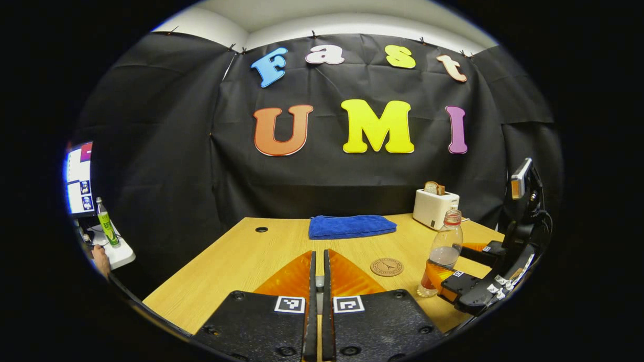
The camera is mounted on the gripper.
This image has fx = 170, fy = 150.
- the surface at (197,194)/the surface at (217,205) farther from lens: surface at (217,205)
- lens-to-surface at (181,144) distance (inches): 22.2
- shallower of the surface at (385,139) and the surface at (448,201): surface at (448,201)
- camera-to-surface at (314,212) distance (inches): 29.3
